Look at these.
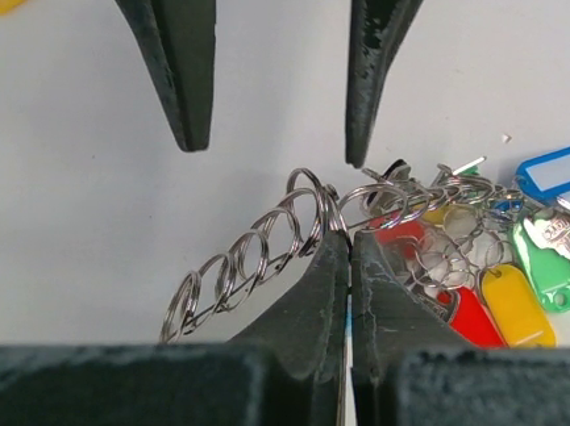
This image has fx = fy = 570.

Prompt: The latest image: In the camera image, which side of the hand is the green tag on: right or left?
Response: right

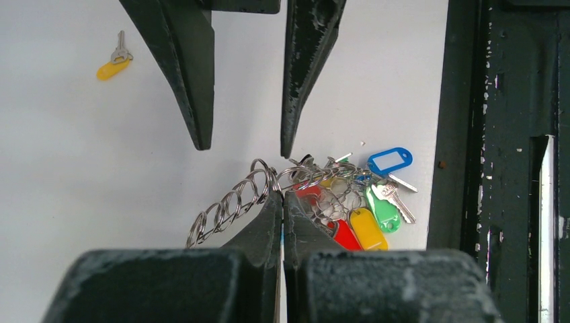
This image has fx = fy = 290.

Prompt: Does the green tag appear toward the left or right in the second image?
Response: right

